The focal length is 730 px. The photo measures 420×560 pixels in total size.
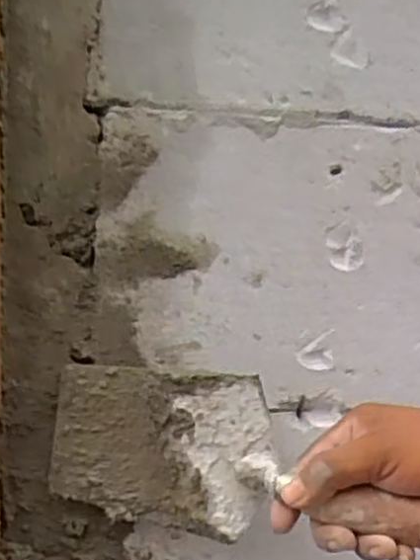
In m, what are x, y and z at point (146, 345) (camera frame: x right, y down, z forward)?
(-0.044, 0.045, 0.505)

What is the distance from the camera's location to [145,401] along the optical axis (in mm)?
479

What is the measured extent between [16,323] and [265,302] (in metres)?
0.171

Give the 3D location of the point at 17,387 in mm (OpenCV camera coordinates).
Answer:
(-132, 74, 499)

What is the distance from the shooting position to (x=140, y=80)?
1.687 ft

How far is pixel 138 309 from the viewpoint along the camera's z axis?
0.506m

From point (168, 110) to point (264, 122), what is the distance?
0.066 m

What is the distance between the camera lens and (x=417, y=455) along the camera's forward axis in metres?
0.375

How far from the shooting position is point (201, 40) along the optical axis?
0.519 meters

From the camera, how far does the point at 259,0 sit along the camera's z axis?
1.712 ft

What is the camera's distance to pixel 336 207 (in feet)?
1.697

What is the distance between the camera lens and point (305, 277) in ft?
1.685

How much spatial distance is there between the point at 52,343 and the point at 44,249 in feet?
0.209

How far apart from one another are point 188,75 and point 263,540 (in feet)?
1.073

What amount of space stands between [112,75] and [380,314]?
0.804ft

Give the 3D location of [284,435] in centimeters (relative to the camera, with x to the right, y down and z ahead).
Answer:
(5.3, 11.0, 51.3)

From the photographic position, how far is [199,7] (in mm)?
522

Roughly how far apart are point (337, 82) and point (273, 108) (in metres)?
0.047
